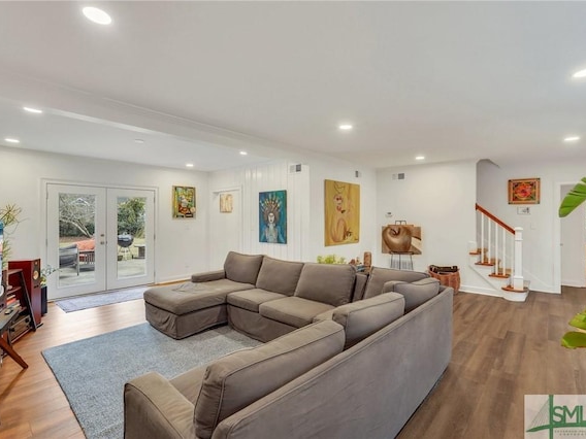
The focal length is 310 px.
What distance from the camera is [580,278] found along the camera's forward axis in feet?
20.0

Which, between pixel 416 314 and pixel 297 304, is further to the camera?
pixel 297 304

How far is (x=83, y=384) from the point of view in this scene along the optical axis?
261 centimetres

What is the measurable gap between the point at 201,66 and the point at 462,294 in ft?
18.4

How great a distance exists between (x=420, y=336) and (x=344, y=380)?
99cm

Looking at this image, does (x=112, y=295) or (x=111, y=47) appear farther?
(x=112, y=295)

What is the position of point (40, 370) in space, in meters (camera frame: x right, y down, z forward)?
(-2.30, 1.38, 2.88)

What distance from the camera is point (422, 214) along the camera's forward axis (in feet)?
20.6

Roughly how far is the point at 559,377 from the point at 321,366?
265cm

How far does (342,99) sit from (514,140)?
9.85 ft

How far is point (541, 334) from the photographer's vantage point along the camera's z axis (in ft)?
11.9

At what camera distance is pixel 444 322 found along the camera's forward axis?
8.54ft

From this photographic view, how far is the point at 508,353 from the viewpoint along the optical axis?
3.11 metres

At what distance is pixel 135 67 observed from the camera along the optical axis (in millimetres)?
2269

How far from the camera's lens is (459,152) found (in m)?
4.99

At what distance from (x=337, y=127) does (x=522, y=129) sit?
2261 millimetres

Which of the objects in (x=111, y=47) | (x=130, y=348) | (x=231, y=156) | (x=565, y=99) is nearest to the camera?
(x=111, y=47)

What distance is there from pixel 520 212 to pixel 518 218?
0.42 ft

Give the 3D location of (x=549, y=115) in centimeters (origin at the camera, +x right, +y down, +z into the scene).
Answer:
(272, -110, 321)

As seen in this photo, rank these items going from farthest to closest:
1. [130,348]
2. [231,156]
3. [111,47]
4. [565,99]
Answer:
[231,156], [130,348], [565,99], [111,47]

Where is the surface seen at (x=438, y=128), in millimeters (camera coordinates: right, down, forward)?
(1776, -1108, 3712)

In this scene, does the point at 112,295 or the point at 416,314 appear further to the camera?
the point at 112,295

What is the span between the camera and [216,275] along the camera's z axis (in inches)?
179
